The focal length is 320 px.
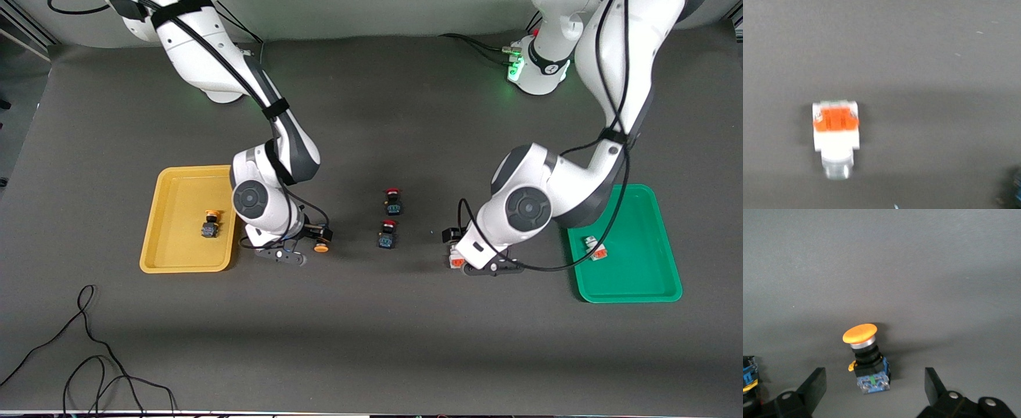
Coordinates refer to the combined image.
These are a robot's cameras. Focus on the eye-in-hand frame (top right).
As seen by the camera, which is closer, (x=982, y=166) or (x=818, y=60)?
(x=818, y=60)

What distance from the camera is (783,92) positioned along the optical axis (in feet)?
0.866

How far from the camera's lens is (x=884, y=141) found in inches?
11.33

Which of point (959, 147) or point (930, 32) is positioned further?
point (959, 147)

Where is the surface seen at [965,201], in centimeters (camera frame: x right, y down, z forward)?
(8.1, 9.5, 31.4)

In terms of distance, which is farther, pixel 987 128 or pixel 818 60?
pixel 987 128

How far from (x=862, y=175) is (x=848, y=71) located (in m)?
0.097

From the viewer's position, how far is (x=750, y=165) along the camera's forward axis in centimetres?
27.1

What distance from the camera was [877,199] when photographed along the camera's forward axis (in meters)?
0.299

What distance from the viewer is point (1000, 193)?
1.044ft

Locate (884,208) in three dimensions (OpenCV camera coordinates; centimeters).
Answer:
(0.2, 10.1, 30.2)

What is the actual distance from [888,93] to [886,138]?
4.0 centimetres

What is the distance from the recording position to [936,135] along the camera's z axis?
11.60 inches

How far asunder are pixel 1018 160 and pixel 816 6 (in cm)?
23.0

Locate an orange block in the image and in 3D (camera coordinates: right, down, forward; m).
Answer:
(837, 120), at (-0.035, 0.012, 0.249)

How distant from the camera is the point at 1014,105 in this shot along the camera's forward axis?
30.1 cm

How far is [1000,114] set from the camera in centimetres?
30.0

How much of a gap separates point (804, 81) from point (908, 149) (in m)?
0.112
